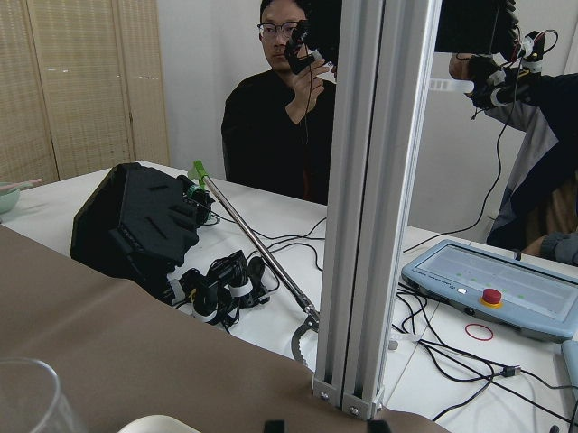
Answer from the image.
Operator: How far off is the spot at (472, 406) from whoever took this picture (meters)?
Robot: about 0.559 meters
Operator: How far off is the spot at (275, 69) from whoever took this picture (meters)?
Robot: about 1.337 meters
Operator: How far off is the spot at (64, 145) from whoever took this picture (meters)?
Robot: about 1.909 meters
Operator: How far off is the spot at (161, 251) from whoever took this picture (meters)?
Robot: about 0.711 meters
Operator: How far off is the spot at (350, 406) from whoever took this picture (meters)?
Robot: about 0.403 meters
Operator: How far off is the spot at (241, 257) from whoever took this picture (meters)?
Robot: about 0.674 meters
